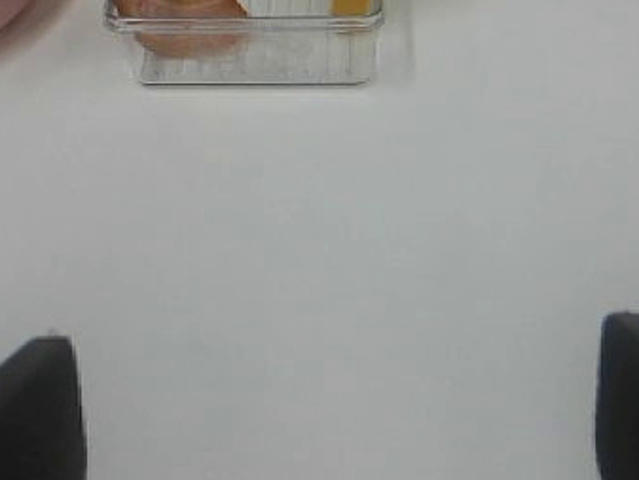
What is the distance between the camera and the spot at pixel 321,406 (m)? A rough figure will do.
0.37 m from the camera.
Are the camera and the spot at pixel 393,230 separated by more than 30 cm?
Yes.
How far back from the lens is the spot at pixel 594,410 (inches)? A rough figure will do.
Close to 14 in.
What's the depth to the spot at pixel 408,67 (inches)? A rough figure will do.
Looks like 19 in.
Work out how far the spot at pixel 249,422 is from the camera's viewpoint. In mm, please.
Maybe 372 mm.
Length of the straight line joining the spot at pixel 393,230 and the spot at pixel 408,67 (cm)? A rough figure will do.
10 cm
